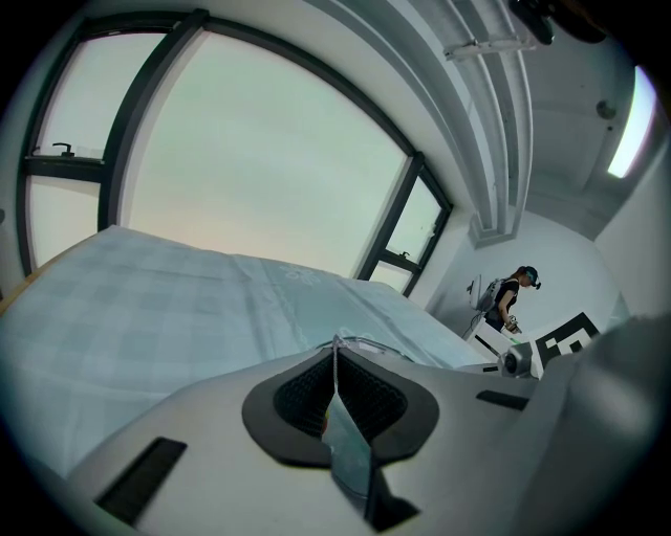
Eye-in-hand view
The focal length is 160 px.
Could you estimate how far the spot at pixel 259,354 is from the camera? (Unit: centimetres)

21.6

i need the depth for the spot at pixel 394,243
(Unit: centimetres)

140.2

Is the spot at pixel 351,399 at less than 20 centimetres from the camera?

Yes.

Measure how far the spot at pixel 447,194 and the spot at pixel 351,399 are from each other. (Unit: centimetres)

198.3

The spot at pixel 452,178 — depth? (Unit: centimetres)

108.5

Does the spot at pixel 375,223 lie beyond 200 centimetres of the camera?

No.

